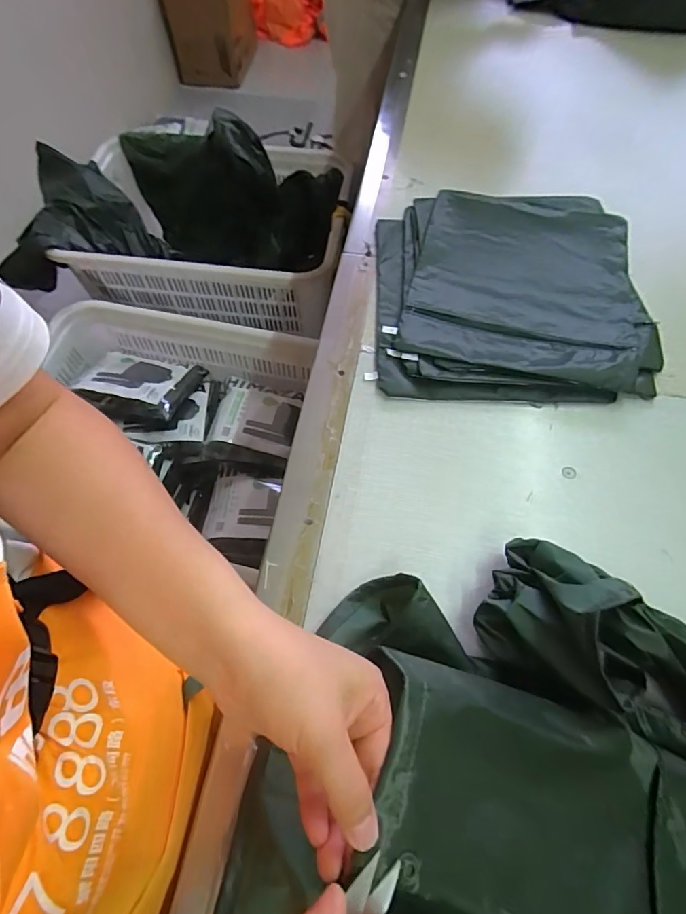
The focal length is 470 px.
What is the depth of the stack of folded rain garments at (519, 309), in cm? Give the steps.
Endpoints: (375, 324), (656, 324)
Physical span ≈ 35.9 cm
Apparent span = 656 - 375 = 281 px
Distance from the camera = focal length × physical span / apparent span = 470 × 35.9 / 281 = 60.0 cm
